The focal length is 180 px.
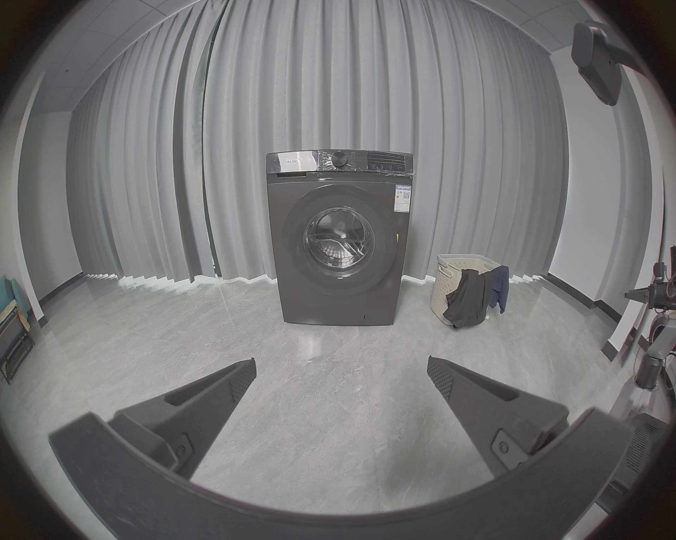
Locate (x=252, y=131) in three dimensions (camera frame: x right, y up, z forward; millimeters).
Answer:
(-570, 939, 991)

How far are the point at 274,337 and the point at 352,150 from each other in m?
0.910

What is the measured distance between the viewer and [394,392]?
23.38 inches

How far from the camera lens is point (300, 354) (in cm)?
77.4

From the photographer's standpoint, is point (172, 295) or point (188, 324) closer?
point (188, 324)

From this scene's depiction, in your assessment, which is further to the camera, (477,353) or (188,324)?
(188,324)

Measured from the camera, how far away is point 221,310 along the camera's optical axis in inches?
41.10

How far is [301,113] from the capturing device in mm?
988

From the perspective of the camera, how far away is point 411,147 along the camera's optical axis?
102.3 cm

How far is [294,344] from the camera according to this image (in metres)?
0.826

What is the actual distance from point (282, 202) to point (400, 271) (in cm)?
59.2

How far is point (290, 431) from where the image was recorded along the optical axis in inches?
18.11

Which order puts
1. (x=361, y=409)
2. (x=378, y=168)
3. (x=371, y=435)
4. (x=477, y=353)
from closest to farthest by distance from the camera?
(x=371, y=435) < (x=361, y=409) < (x=378, y=168) < (x=477, y=353)

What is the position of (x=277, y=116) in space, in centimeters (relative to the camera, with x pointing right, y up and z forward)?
(-39.9, 102.9, 97.3)

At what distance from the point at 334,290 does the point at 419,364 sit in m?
0.501

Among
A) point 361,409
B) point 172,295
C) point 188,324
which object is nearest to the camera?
point 361,409

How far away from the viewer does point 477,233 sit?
129.4 centimetres

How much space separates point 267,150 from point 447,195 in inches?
51.87

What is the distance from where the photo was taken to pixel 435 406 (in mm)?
520

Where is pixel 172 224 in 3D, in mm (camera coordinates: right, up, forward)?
(-1248, 346, 1078)

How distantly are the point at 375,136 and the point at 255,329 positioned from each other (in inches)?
53.60

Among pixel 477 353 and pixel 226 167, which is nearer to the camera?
pixel 477 353

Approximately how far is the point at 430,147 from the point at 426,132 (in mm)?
120
